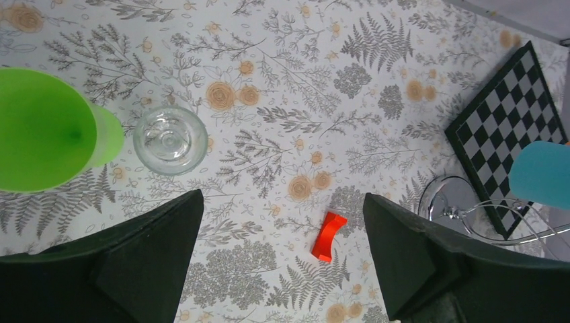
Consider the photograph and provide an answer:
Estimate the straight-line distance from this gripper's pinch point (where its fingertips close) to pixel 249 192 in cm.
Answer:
28.1

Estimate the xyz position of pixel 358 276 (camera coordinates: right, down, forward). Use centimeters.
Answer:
(12.9, 19.9, 51.5)

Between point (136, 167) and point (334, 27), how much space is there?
36.0 centimetres

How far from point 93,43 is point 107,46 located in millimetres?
14

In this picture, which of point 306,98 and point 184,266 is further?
point 306,98

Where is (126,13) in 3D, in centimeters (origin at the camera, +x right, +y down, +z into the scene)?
(-19.5, -18.4, 34.8)

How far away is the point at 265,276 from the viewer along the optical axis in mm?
444

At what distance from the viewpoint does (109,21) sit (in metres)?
0.34

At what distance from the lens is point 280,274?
1.490ft

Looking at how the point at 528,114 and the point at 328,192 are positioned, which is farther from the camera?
the point at 528,114

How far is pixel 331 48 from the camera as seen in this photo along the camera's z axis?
46.1 centimetres

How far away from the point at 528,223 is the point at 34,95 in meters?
0.95

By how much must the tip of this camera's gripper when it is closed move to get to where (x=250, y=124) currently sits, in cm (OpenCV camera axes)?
(-5.0, -7.6, 26.9)

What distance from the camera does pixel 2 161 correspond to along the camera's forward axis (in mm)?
187

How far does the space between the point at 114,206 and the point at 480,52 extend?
725mm

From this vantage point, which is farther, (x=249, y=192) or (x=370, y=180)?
(x=370, y=180)

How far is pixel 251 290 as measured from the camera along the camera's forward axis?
1.432 ft

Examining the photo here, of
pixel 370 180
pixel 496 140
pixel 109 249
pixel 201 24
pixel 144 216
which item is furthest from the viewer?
pixel 496 140

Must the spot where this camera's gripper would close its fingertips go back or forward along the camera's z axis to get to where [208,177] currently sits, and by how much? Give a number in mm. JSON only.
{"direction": "forward", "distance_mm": 251}

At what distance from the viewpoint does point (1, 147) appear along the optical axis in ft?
0.61

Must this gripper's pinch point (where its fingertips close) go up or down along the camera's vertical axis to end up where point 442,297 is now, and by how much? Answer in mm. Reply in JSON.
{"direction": "down", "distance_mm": 17}

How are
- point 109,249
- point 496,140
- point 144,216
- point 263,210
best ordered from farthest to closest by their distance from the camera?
point 496,140 → point 263,210 → point 144,216 → point 109,249

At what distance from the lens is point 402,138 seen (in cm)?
53.2

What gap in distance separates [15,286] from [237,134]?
0.37 m

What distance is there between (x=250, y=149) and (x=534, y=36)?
2.388 feet

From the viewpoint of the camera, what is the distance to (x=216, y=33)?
15.38 inches

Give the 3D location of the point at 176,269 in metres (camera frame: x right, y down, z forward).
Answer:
(-0.045, 0.043, 0.117)
